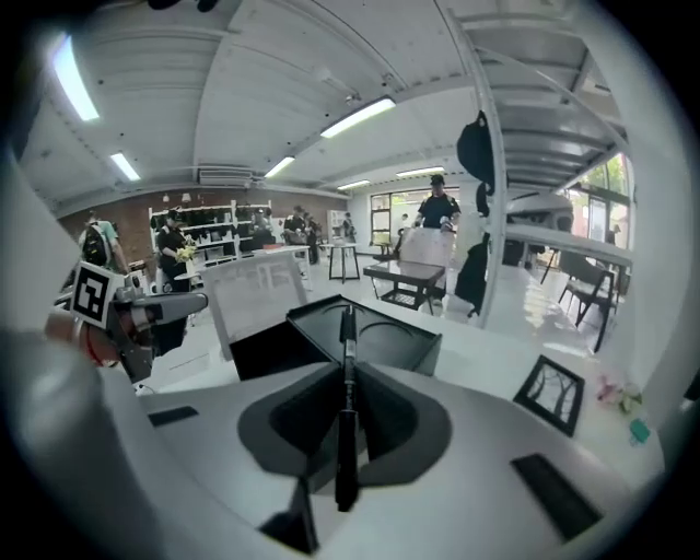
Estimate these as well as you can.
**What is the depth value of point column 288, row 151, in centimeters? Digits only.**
294.4

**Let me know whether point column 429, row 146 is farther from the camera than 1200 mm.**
yes

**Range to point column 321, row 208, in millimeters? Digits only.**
5350

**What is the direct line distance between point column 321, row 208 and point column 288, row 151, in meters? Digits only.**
2.453

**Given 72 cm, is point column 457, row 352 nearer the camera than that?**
yes

